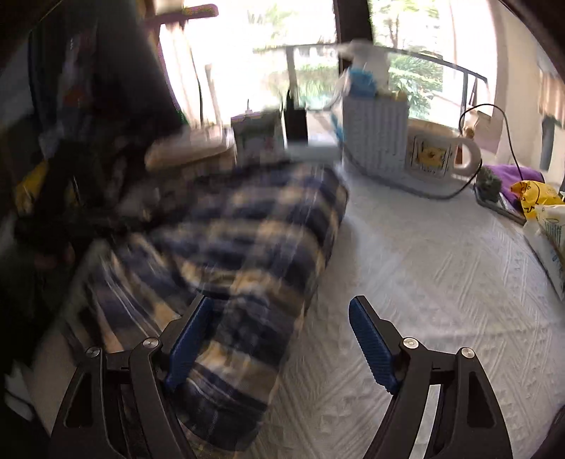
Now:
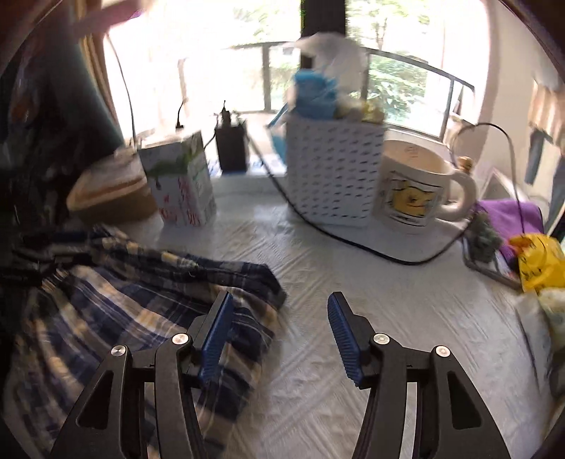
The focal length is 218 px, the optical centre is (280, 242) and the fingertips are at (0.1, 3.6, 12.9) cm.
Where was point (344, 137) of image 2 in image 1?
[382, 113]
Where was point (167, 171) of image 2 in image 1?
[254, 135]
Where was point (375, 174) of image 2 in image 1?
[404, 139]
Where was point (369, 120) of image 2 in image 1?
[398, 101]
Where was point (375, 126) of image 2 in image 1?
[401, 106]
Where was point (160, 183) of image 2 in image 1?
[246, 144]
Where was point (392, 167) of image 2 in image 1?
[415, 134]
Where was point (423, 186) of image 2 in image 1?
[438, 145]
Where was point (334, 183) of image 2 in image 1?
[377, 144]
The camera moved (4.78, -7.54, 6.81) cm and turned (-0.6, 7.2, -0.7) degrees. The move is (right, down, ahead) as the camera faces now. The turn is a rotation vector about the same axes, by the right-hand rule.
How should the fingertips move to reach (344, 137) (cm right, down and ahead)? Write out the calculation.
Same point in image 1: (382, 113)
Lens distortion: too large to triangulate
Depth: about 14.8 cm
Right of the camera: about 4.9 cm
Down from the camera: about -8.0 cm
Offset = (right, down, depth) - fingertips = (4.9, -8.0, 14.8) - (0.1, 3.6, 12.9) = (4.8, -11.6, 1.9) cm
Between the fingers? no
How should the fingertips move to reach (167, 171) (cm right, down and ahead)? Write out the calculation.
Same point in image 1: (254, 135)
Lens distortion: too large to triangulate
Depth: about 17.8 cm
Right of the camera: about -10.7 cm
Down from the camera: about -6.7 cm
Offset = (right, down, depth) - fingertips = (-10.7, -6.7, 17.8) - (0.1, 3.6, 12.9) = (-10.8, -10.3, 4.9) cm
Between the fingers? no
